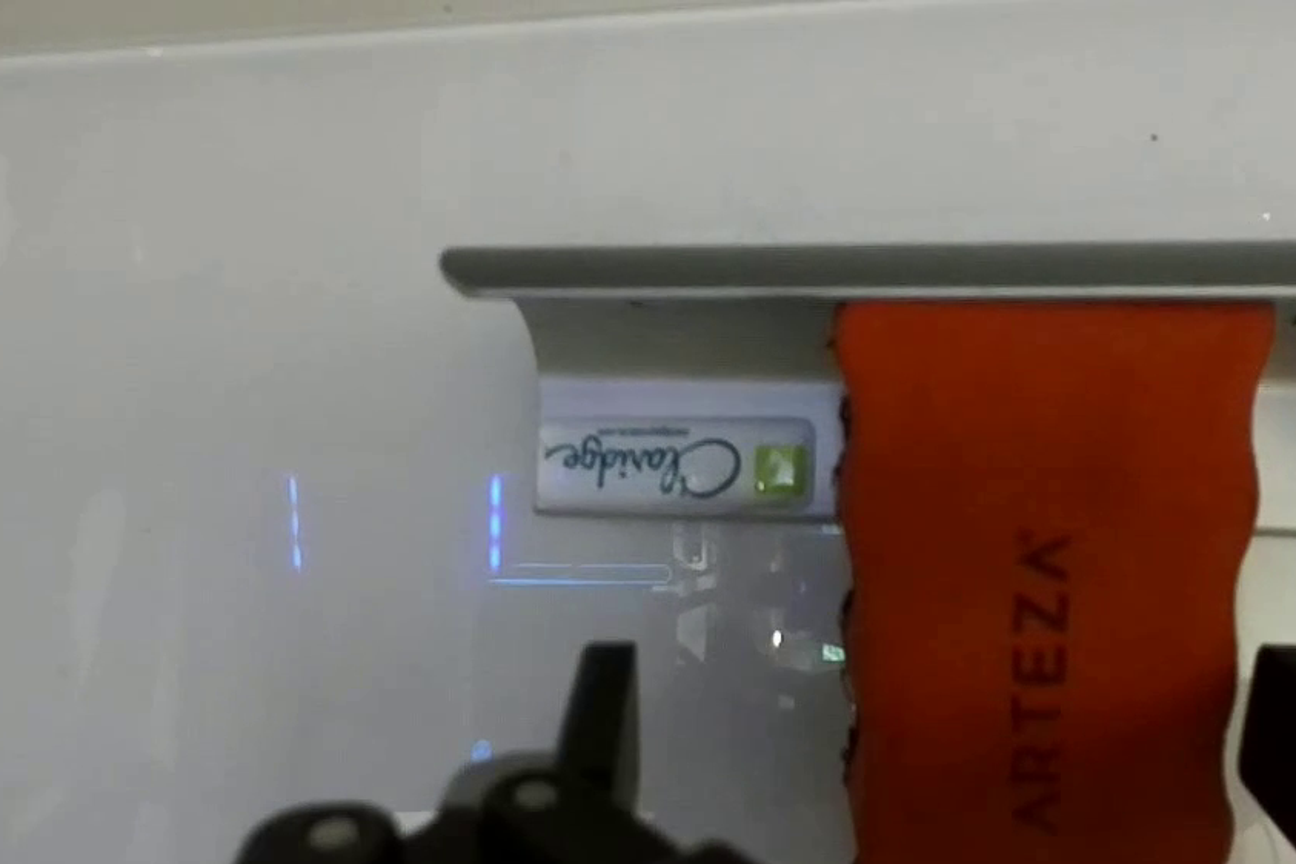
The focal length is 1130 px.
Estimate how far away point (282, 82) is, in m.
0.229
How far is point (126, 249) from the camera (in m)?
0.233
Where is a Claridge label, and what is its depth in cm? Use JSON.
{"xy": [677, 465], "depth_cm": 20.4}
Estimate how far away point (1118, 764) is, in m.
0.154
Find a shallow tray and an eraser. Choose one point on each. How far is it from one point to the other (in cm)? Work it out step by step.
Shallow tray: at (1072, 265), depth ≈ 14.7 cm
Eraser: at (1047, 617), depth ≈ 15.2 cm
Offset in the image plane ≈ 4.6 cm
Depth offset = 15.2 − 14.7 = 0.5 cm
Straight-line distance = √(offset in the image plane² + depth offset²) = √(4.6² + 0.5²) = 4.6 cm
